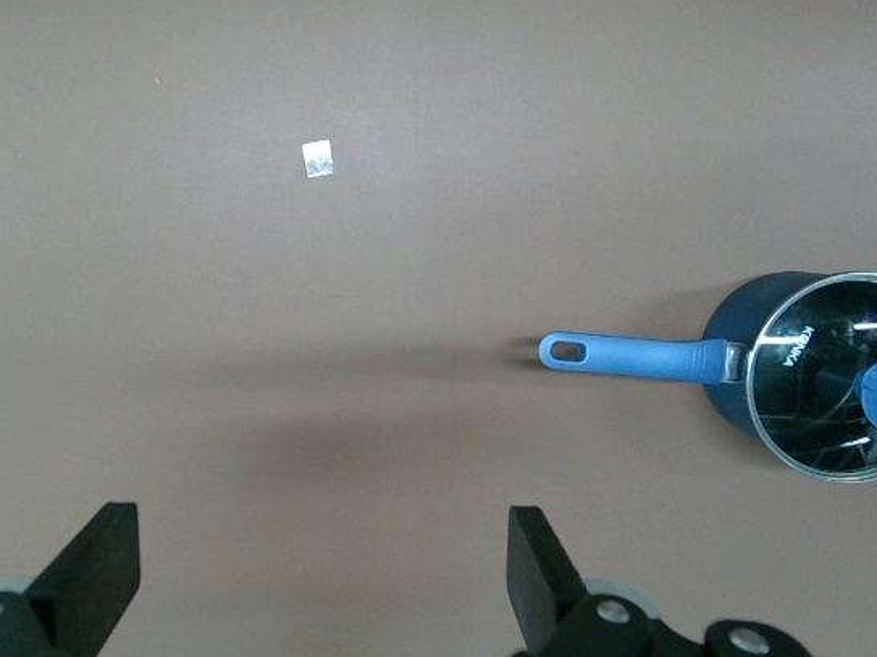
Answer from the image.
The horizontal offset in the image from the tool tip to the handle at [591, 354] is 184 millimeters to the right.
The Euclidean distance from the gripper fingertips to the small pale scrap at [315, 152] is 434 millimeters.
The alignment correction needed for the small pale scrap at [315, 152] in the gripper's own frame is 35 millimeters to the left and 142 millimeters up.
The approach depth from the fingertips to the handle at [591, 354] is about 317 millimeters.
